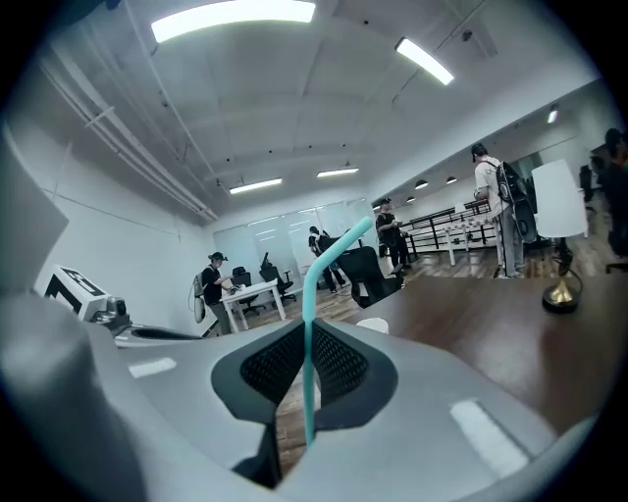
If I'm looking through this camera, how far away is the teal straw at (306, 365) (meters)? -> 0.10 meters
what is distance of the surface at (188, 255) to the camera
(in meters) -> 2.72 meters
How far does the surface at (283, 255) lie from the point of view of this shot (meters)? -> 4.22 meters
